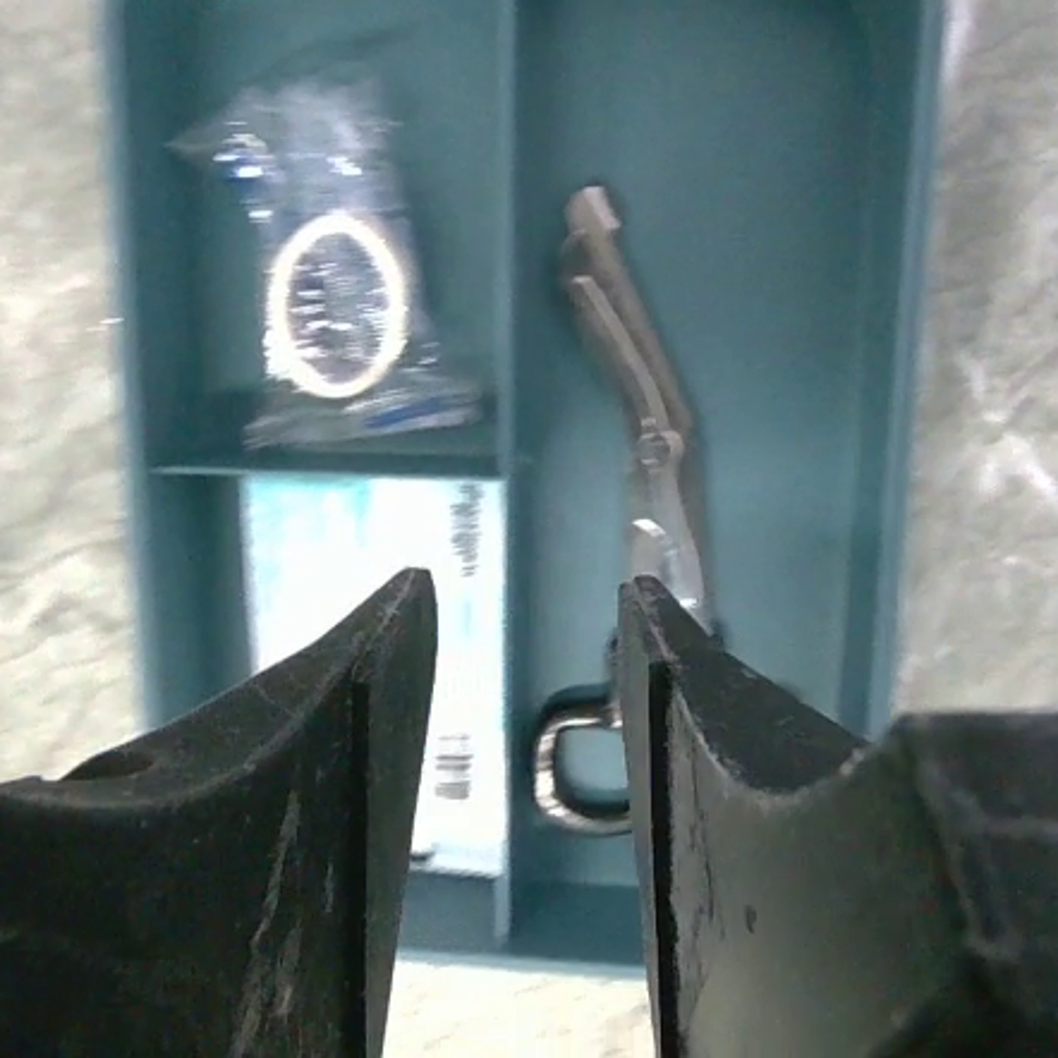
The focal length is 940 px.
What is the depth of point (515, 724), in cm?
21.4
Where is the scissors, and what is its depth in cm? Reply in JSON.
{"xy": [666, 501], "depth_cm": 20.9}
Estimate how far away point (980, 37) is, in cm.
18.9
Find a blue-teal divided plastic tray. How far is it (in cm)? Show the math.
Pixel: (724, 65)
Endpoints: (130, 438), (908, 438)
Size in pixels = 908 - 130 = 778 px
Physical size: about 15.0 cm
Distance from the camera = focal length * physical size / size in pixels = 940 * 15.0 / 778 = 18.1 cm
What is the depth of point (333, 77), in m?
0.195
